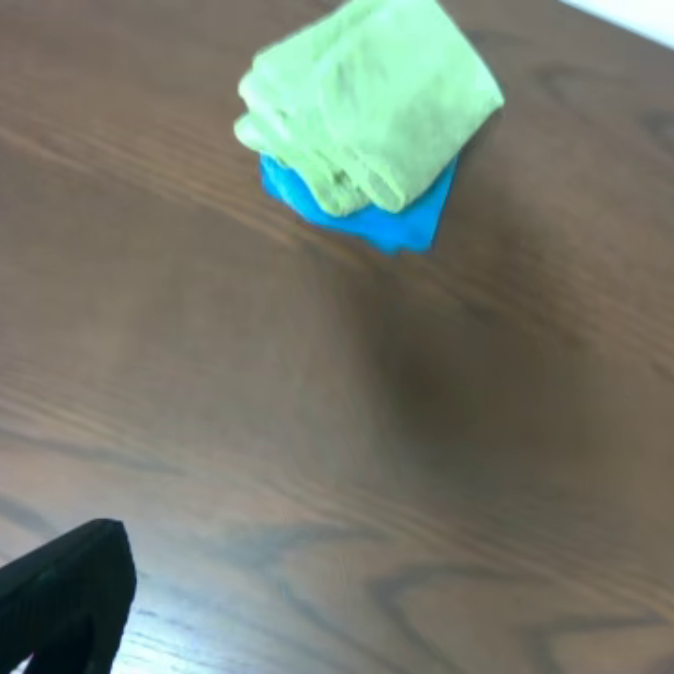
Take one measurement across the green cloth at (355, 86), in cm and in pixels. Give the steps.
Actual size ≈ 13.5 cm
Endpoints: (296, 34), (447, 166)
Size in pixels = √((447 − 296)² + (166 − 34)²) = 201 px
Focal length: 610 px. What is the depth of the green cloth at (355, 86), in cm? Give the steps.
Distance from the camera = focal length × actual size ÷ size in pixels = 610 × 13.5 ÷ 201 = 41.0 cm
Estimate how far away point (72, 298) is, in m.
0.418
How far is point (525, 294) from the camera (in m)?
0.494
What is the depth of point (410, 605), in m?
0.410
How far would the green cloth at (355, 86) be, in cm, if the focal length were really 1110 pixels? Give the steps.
Distance from the camera = focal length × actual size ÷ size in pixels = 1110 × 13.5 ÷ 201 = 74.6 cm
